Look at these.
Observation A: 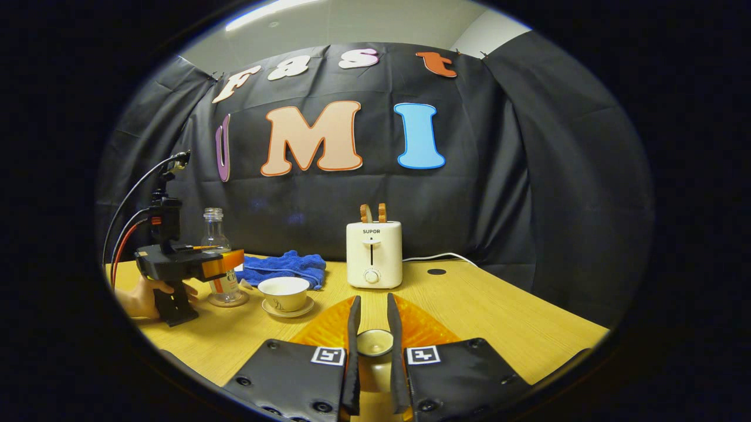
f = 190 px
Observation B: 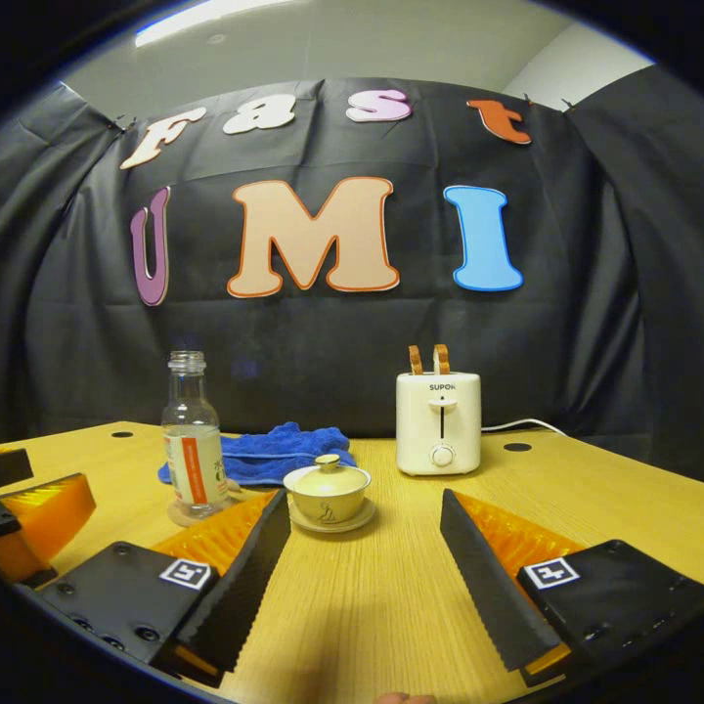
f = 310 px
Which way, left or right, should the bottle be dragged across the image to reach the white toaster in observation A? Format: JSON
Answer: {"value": "right"}
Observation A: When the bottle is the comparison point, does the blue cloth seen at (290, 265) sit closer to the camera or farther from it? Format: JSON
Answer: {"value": "farther"}
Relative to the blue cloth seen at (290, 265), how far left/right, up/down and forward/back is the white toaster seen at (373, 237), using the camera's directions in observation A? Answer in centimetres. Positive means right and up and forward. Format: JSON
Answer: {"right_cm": 20, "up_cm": 8, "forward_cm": -1}
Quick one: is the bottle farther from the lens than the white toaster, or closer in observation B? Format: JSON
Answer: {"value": "closer"}
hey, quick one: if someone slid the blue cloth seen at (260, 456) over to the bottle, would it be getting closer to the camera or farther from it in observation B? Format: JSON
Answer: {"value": "closer"}
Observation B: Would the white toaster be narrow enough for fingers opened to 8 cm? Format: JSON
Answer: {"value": false}
